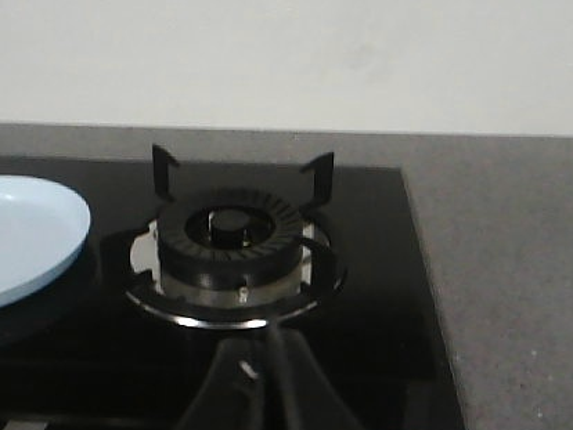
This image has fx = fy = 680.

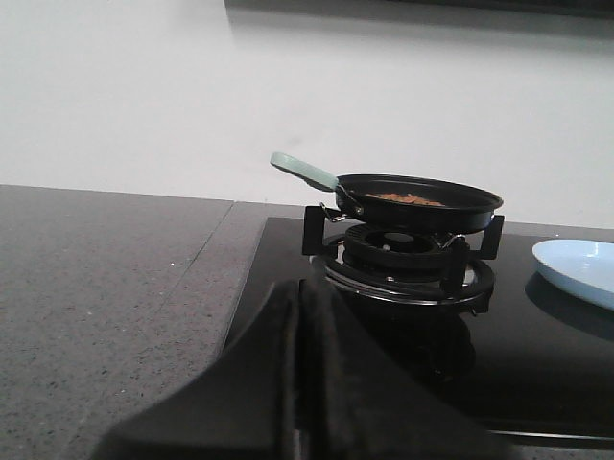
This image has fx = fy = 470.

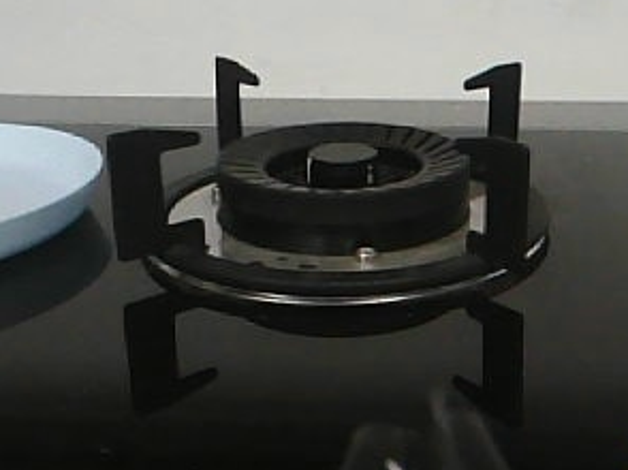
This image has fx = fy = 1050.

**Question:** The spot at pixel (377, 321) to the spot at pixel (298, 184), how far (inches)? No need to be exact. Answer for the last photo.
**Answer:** Approximately 4 in

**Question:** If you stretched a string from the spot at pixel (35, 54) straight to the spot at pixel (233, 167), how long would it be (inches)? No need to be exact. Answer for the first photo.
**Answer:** Approximately 10 in

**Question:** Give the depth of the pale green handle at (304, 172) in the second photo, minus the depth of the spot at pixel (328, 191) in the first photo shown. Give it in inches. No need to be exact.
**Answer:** -8 in

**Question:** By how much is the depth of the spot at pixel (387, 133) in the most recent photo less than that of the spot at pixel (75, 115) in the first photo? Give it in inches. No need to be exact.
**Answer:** 11 in

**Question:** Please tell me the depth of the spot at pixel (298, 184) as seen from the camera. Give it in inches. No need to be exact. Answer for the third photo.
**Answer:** Approximately 18 in

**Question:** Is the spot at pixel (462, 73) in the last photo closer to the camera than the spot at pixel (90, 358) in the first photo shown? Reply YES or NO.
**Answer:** NO

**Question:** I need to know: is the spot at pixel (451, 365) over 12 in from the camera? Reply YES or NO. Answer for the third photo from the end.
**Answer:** YES

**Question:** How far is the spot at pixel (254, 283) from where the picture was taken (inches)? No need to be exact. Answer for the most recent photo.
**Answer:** Approximately 15 in

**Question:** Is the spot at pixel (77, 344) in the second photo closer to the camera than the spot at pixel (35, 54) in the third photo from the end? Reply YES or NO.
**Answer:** YES

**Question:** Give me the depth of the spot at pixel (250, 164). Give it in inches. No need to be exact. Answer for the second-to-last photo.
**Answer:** Approximately 29 in

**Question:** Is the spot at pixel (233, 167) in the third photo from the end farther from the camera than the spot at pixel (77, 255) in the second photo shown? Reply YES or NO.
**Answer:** YES

